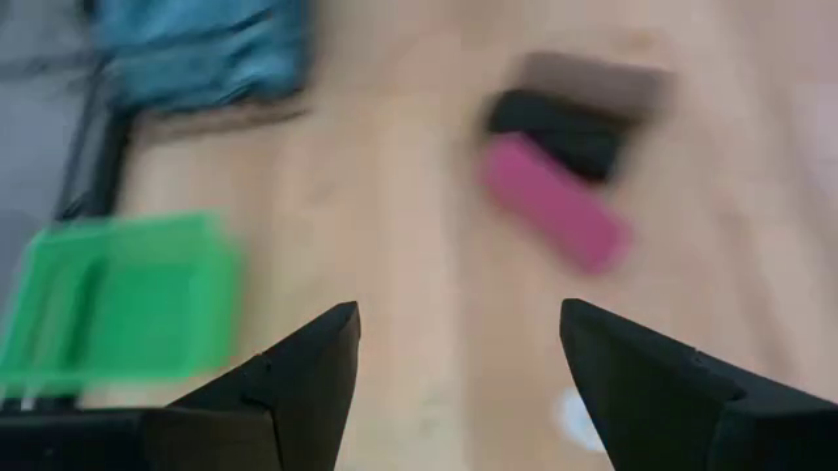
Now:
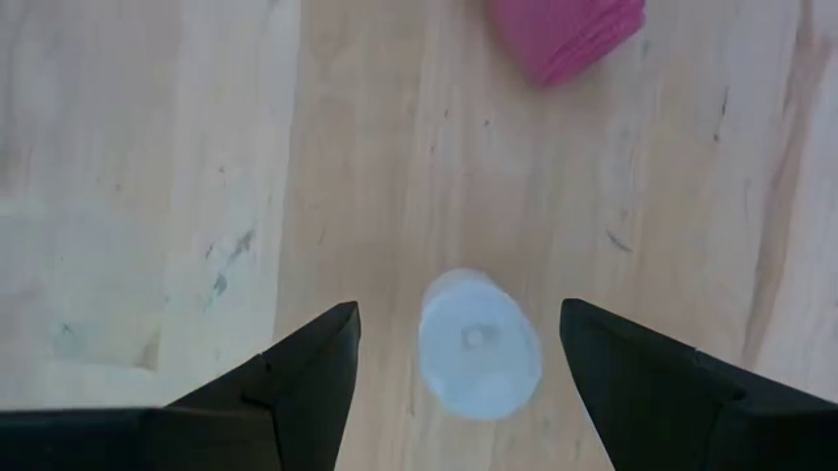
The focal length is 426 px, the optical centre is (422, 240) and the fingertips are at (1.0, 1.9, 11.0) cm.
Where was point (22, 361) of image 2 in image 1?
out of view
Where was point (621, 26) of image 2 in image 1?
[623, 233]
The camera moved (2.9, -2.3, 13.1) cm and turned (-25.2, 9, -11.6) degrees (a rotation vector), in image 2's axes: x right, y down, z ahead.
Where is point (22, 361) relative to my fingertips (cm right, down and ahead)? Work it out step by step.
Same point in image 1: out of view, so can't triangulate
Estimated depth ≈ 17.1 cm
Right of the camera ≈ -16.3 cm
Down from the camera ≈ 4.9 cm
From the fingertips = (right, down, depth) − fingertips = (-16.3, 4.9, 17.1) − (1.0, 1.9, 11.0) = (-17.3, 3.0, 6.1) cm
Between the fingers? no
